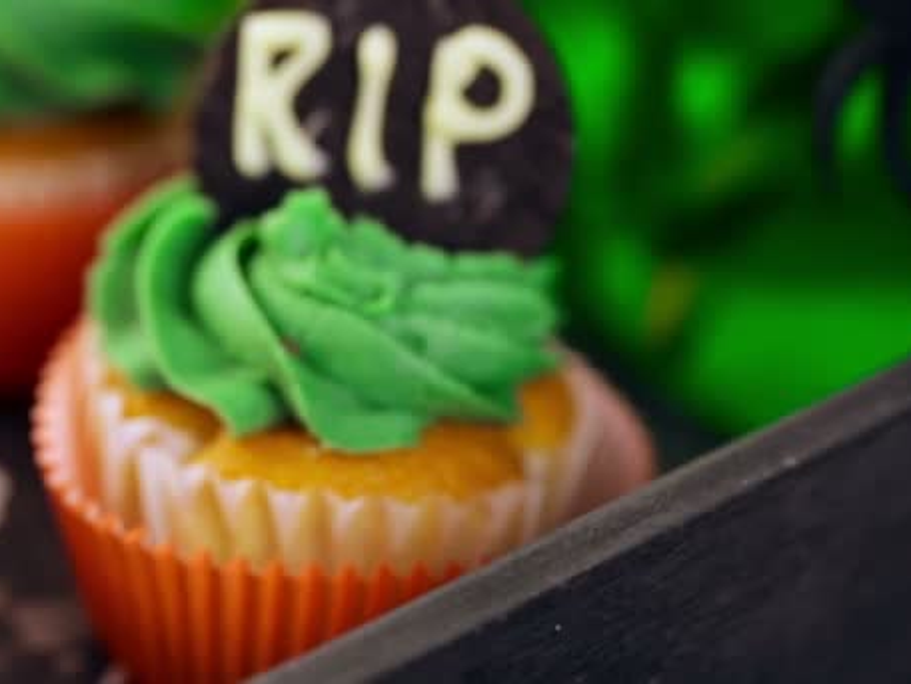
### Can I get the width of the white icing letter at (460, 111)?
Edge to edge, the white icing letter at (460, 111) spans 12 mm.

### Measure how far the green frosting swirl at (318, 319) and the paper cupcake wrapper at (320, 519) are from each other.
The Euclidean distance from the green frosting swirl at (318, 319) to the paper cupcake wrapper at (320, 519) measures 25 mm.

### Tell me how far into the scene the paper cupcake wrapper at (320, 519) sits, measured from the camera.
Looking through the camera, the paper cupcake wrapper at (320, 519) is about 301 mm away.

